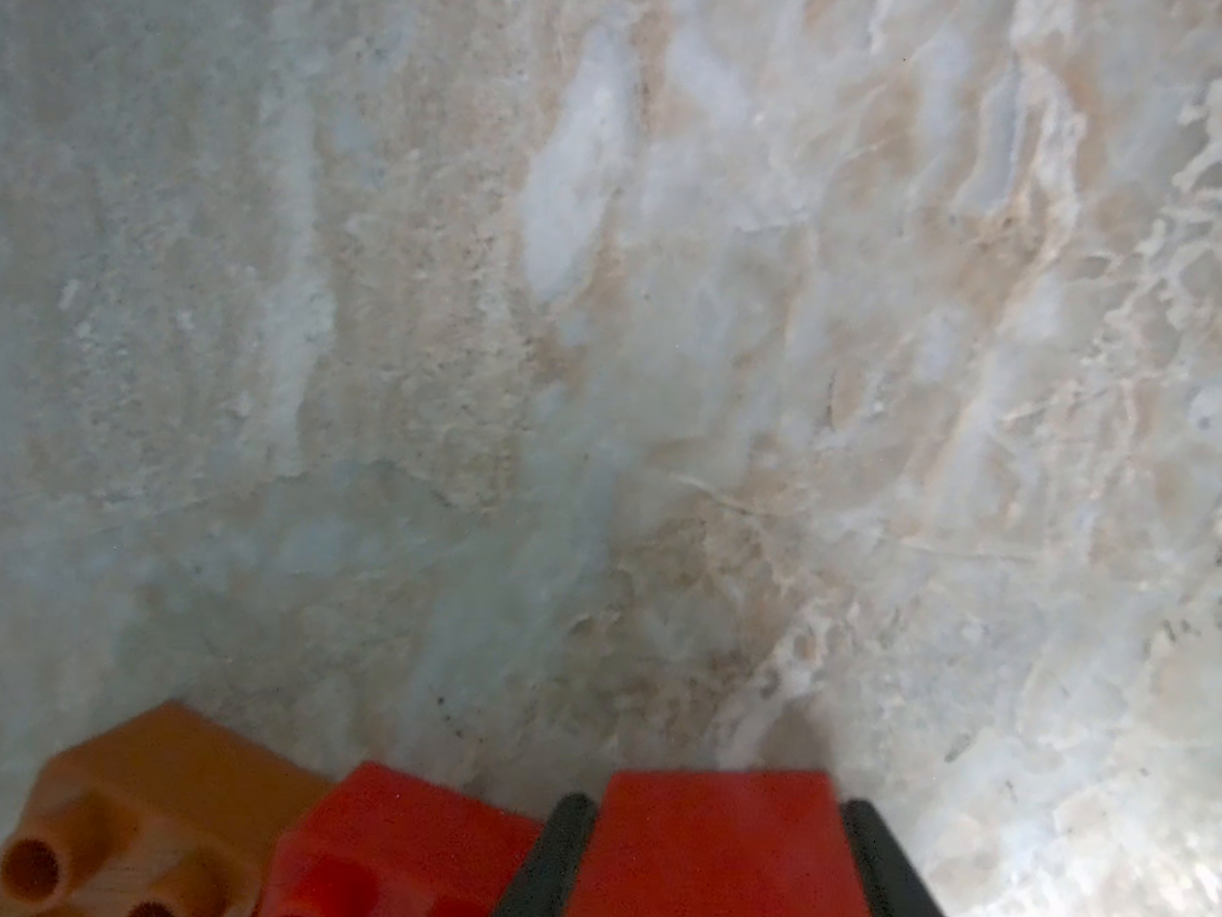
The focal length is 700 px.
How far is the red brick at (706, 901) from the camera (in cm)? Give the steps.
True size ~ 3.1 cm
Edges: (569, 901), (866, 901)
Size in pixels = 866 - 569 = 297 px
Depth = focal length * true size / size in pixels = 700 * 3.1 / 297 = 7.3 cm
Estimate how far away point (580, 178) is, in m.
0.10
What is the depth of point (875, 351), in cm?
10.1
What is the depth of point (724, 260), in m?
0.10
